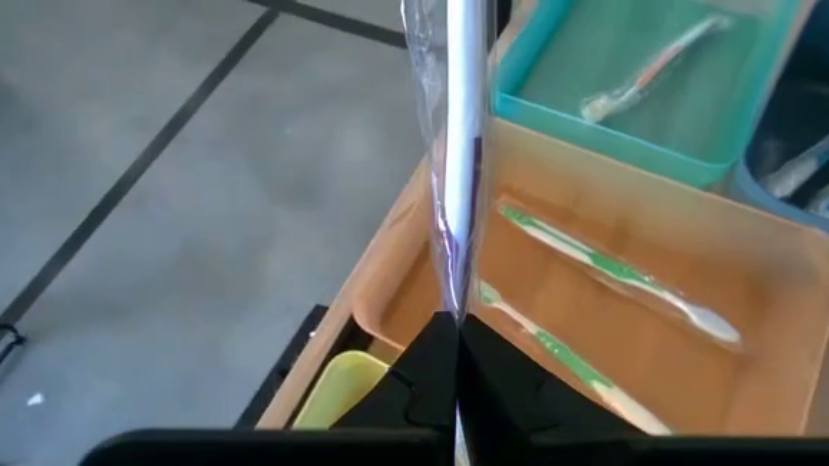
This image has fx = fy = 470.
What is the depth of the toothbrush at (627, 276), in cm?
32.7
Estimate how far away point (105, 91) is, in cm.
182.0
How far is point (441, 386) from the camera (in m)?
0.070
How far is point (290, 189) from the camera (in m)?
1.492
